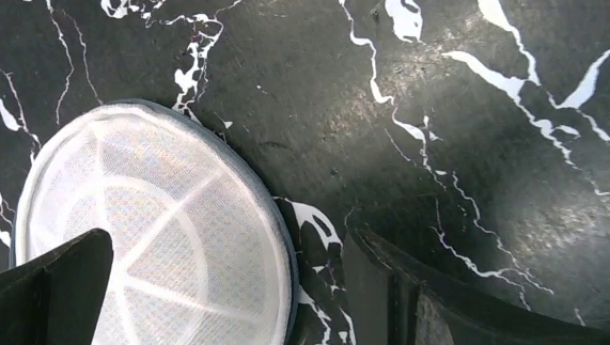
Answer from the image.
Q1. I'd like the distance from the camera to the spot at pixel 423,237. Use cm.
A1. 18.6

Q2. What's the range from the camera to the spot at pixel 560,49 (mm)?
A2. 164

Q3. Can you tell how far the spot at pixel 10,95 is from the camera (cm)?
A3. 25.0

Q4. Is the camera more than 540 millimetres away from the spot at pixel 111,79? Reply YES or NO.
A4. NO

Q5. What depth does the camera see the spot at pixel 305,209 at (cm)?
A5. 20.0

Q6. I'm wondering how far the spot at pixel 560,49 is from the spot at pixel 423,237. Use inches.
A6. 3.1

